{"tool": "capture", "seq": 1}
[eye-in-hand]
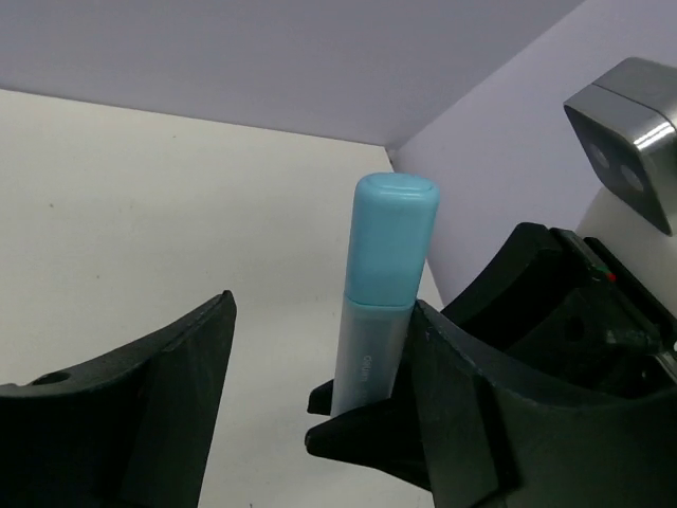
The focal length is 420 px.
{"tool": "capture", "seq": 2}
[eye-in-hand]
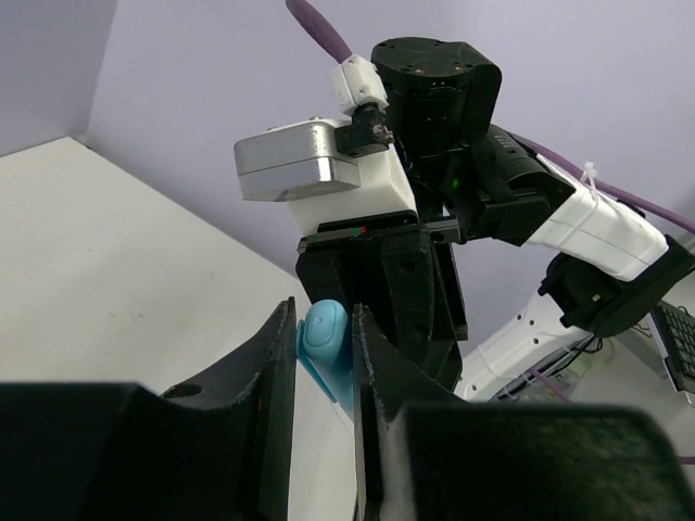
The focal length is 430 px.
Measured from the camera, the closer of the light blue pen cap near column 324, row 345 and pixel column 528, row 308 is the light blue pen cap near column 324, row 345.
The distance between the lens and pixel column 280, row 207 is 0.824 m.
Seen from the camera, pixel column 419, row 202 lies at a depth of 0.255 m.
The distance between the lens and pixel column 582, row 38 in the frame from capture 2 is 0.617 m.
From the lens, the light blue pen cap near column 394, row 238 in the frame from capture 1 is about 0.119 m away.
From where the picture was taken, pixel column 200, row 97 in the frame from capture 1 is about 0.578 m away.
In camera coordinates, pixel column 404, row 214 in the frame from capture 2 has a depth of 0.197 m.
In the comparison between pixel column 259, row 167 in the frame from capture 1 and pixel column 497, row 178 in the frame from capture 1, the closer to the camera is pixel column 259, row 167 in the frame from capture 1.
